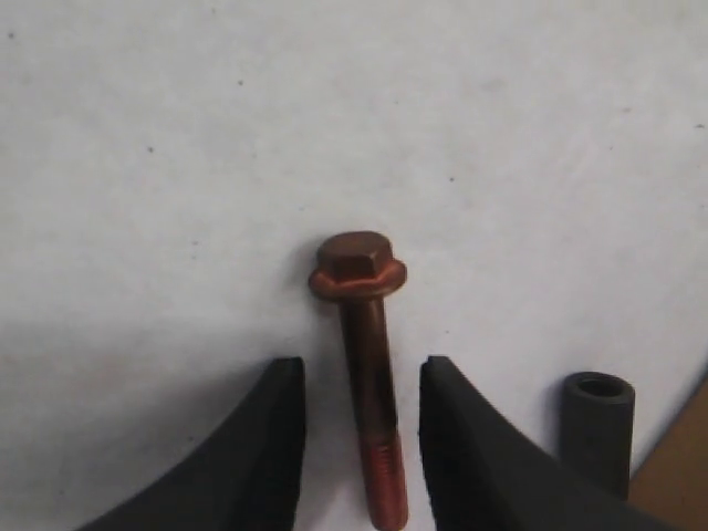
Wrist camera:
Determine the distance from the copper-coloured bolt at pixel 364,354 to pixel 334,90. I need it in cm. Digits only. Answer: 5.4
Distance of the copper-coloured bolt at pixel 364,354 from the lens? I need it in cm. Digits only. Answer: 10.9
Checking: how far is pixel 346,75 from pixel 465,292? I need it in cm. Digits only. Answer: 5.8
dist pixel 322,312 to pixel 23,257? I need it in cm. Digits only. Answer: 5.6
